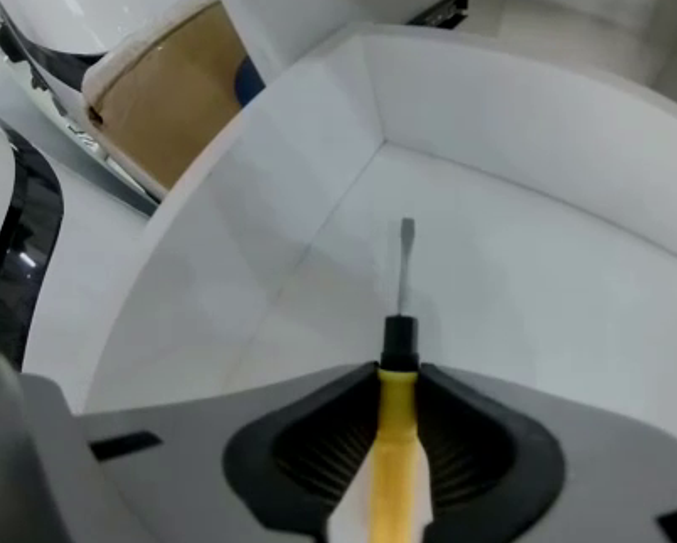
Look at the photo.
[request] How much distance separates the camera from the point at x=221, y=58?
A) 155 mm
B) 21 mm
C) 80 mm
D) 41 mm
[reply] A)
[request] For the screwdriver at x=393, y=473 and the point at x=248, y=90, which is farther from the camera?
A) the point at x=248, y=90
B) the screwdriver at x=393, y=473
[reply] A)
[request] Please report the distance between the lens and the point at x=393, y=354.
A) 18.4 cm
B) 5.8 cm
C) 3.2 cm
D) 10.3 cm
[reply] D)
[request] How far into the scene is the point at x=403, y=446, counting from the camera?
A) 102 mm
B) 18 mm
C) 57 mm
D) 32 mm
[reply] A)
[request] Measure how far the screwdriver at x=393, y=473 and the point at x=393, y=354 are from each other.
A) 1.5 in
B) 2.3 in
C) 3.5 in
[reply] B)
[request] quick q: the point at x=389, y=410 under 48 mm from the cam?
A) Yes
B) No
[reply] B)
